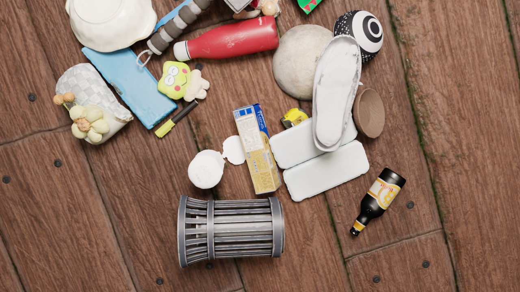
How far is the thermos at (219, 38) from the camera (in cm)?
84.3
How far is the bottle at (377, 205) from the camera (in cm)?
91.0
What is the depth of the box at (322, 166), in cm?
88.8
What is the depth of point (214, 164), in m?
0.82
